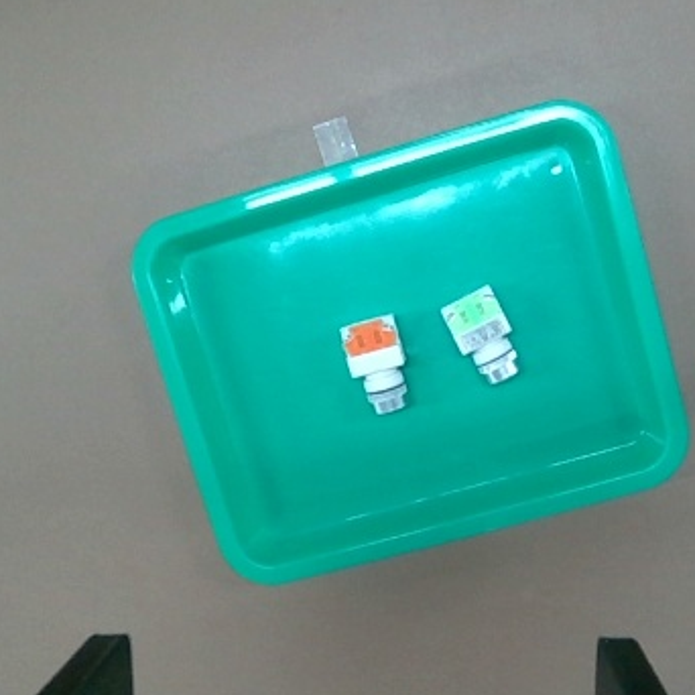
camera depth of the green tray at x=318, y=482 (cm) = 56.8
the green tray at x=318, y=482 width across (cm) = 32.7
